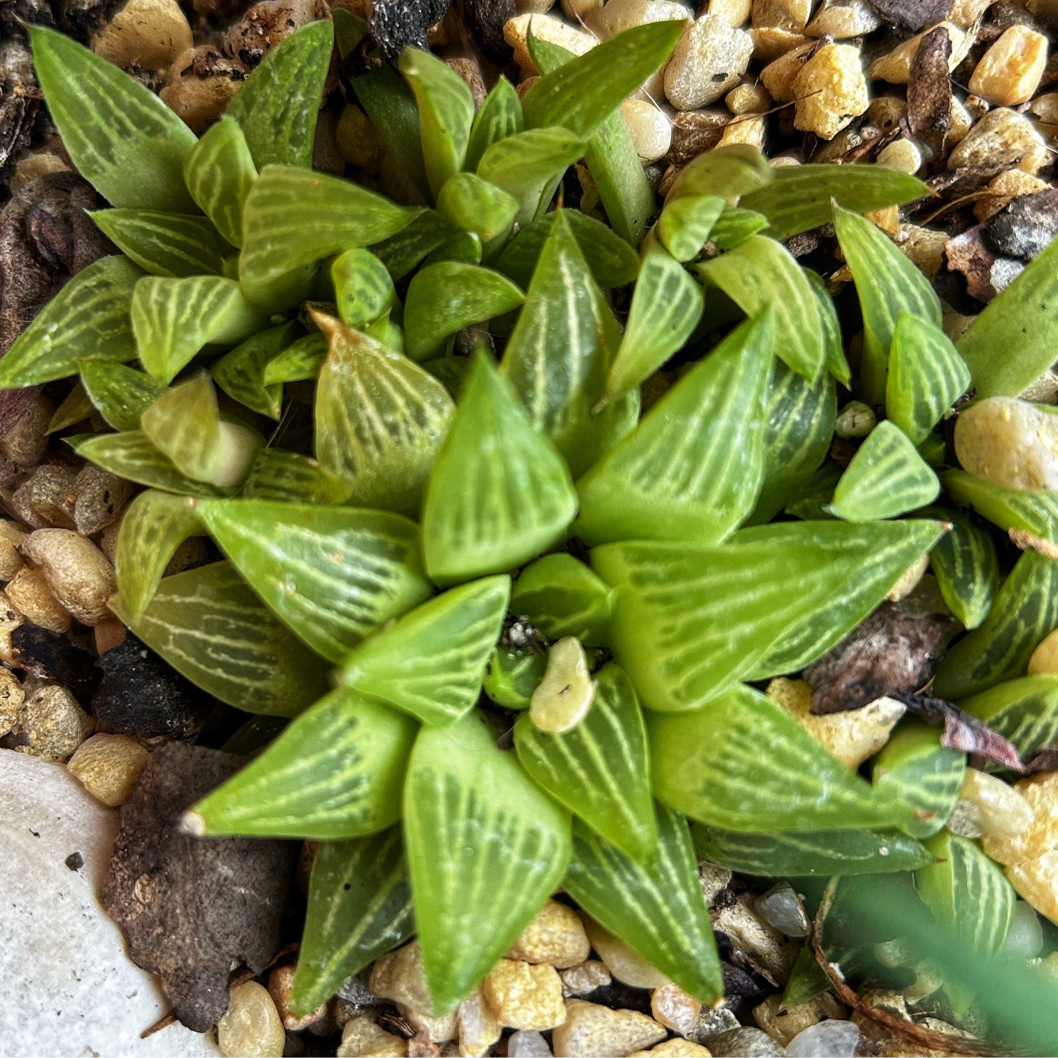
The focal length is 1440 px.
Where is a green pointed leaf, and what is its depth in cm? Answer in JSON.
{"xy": [744, 598], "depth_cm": 11.9}
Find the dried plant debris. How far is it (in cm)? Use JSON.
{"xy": [193, 886], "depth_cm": 13.8}
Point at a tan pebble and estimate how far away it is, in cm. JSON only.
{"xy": [108, 767], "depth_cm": 14.8}
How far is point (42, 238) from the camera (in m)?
0.16
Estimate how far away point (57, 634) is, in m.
0.16
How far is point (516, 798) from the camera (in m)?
0.13
